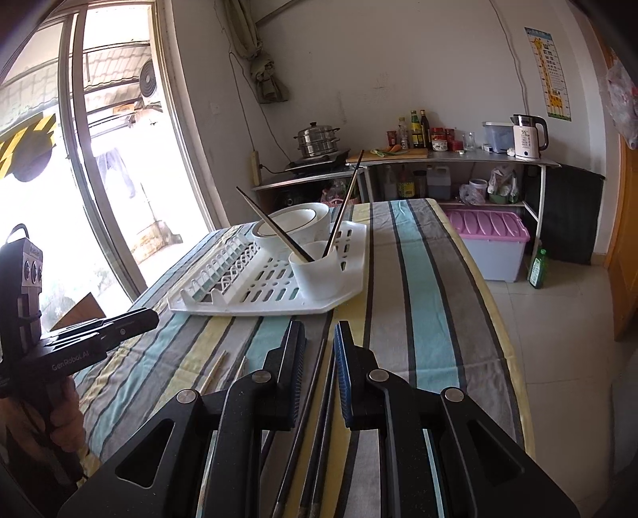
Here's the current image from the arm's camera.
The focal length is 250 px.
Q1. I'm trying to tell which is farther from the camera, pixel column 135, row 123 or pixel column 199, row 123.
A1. It would be pixel column 135, row 123.

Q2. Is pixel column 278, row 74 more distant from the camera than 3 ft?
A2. Yes

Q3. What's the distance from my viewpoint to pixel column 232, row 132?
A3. I'd say 4.2 ft.

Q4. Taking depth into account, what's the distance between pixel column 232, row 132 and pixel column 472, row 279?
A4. I'd say 4.9 ft.

